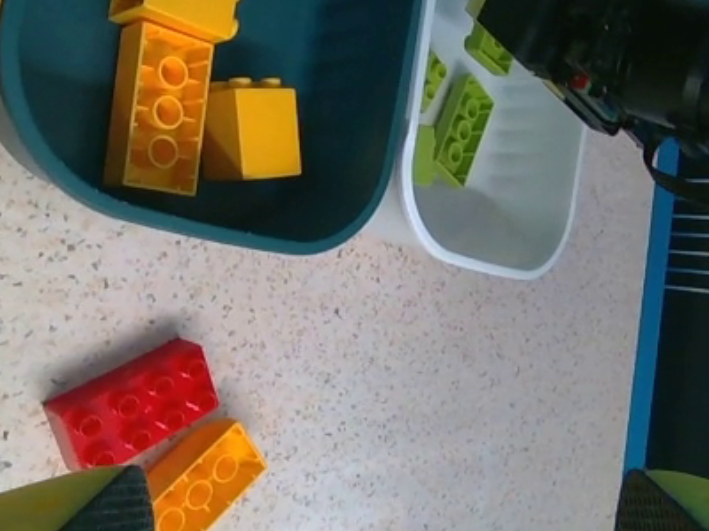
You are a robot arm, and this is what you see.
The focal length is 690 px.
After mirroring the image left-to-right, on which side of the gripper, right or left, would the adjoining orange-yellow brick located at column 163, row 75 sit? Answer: right
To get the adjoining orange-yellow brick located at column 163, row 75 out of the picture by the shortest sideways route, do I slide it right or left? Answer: left
